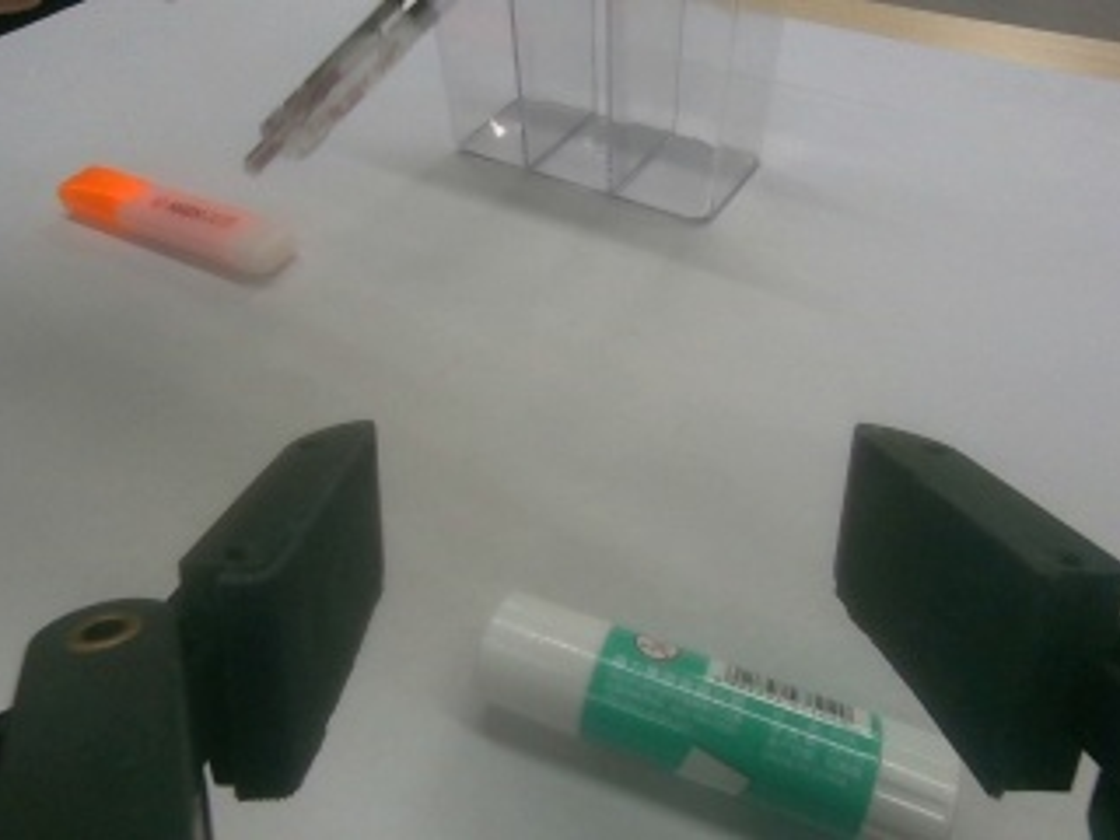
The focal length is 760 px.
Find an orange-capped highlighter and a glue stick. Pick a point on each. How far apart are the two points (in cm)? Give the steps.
Orange-capped highlighter: at (124, 201), depth: about 31.5 cm
Glue stick: at (729, 726), depth: about 14.8 cm
Difference across the image: about 25.9 cm
Depth difference = 31.5 - 14.8 = 16.7 cm
Straight-line distance = sqrt(difference across the image^2 + depth difference^2) = sqrt(25.9^2 + 16.7^2) = 30.8 cm
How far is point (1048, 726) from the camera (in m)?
0.070
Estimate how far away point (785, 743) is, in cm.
14.5
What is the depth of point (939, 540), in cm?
8.0
